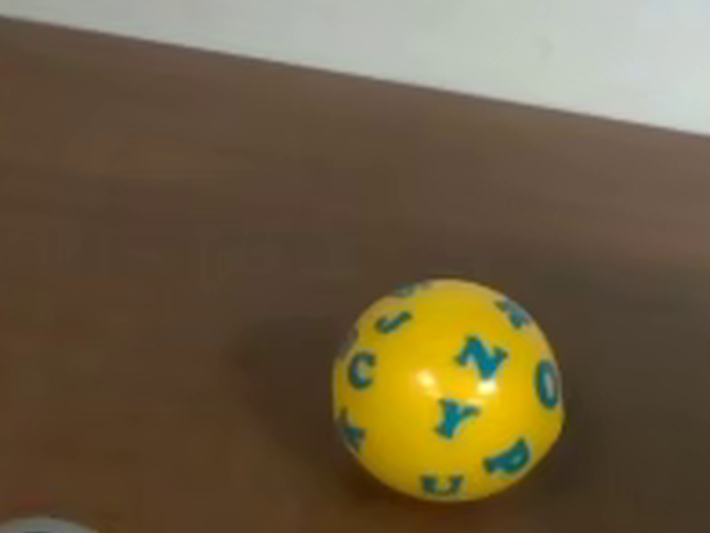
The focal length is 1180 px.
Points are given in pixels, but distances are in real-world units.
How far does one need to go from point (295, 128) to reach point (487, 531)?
256 mm

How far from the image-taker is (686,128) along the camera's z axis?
0.643 m

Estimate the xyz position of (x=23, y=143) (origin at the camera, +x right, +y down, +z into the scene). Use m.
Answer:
(-0.143, -0.053, 0.494)

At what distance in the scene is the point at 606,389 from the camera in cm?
43.2

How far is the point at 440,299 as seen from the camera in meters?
0.340

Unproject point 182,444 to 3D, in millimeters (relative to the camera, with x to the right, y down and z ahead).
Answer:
(-53, 54, 361)

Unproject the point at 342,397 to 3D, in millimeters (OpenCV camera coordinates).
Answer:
(-4, 37, 343)

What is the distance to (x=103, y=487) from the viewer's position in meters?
0.337

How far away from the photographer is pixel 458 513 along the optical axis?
361 mm

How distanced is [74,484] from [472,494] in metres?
0.114

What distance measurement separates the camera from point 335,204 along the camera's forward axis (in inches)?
19.86

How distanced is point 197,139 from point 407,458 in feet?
0.791

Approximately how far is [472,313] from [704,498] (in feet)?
0.373

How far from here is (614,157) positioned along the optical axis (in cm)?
60.1

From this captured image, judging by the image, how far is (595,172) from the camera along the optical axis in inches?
22.82

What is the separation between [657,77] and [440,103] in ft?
0.378

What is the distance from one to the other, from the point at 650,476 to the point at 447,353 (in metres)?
0.109

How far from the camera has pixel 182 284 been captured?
432 mm
